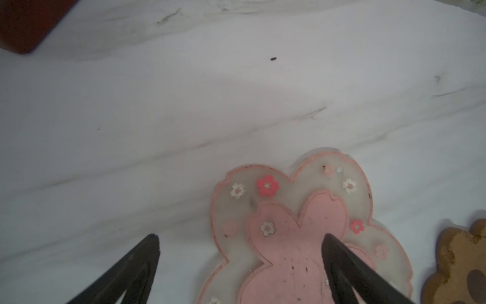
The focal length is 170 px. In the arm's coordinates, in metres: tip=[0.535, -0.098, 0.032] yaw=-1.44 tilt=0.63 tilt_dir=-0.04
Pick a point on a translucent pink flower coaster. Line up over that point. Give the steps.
Translucent pink flower coaster: pixel (276, 213)
Spot straight below the gripper: (235, 234)
Gap right in the image ≈ 0.029 m
Gap up in the image ≈ 0.012 m
Image right, in the arm's axes = (cos(yaw), sin(yaw)) = (cos(-1.44), sin(-1.44)) = (0.130, -0.991)
Image up, in the arm's axes = (-sin(yaw), cos(yaw)) = (0.991, 0.130)
Move = gap right × image right + gap up × image up = 0.029 × (0.130, -0.991) + 0.012 × (0.991, 0.130) = (0.016, -0.027) m
New position = tip + move = (0.535, -0.098) + (0.016, -0.027) = (0.551, -0.125) m
Length of the move = √(0.016² + (-0.027)²) = 0.031 m
Lined up to begin with (within 0.02 m)? 0.031 ≥ 0.02, so no
